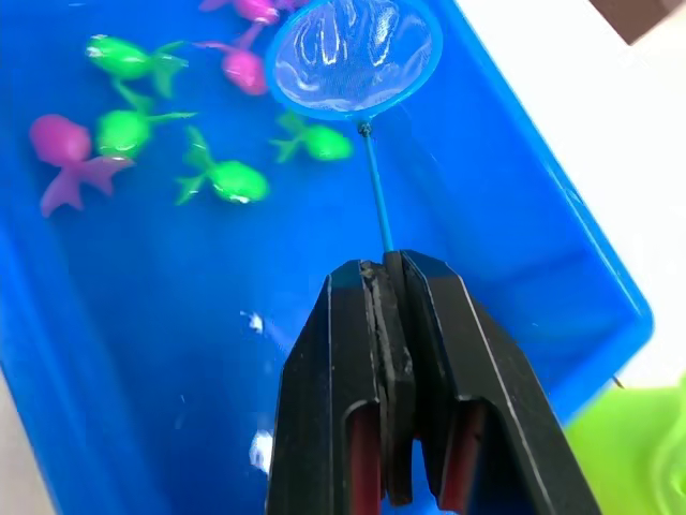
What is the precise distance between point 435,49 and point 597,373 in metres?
0.139

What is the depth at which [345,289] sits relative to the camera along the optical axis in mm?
73

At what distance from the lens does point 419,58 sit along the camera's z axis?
0.171 meters

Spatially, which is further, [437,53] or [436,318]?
[437,53]

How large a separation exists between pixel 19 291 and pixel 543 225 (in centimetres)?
18.3

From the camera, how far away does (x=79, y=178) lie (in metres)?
0.165

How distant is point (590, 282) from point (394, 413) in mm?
139

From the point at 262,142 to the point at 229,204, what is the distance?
0.036 meters

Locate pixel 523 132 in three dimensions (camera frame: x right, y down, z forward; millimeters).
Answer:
(76, -51, 175)

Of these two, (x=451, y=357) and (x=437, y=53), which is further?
(x=437, y=53)

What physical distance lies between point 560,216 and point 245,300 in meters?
0.133

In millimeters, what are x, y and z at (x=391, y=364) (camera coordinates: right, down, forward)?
(7, 16, 63)

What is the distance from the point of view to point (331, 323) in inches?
2.59

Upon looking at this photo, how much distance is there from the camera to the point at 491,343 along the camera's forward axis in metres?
0.063

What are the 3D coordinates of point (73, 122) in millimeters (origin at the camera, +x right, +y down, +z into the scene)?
(-110, -54, 171)

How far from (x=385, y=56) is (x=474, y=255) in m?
0.101

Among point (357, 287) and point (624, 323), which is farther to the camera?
point (624, 323)

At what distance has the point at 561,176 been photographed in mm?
170

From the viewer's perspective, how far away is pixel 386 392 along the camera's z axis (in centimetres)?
6.1

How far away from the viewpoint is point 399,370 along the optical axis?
0.063m

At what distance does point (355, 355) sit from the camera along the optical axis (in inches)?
2.40
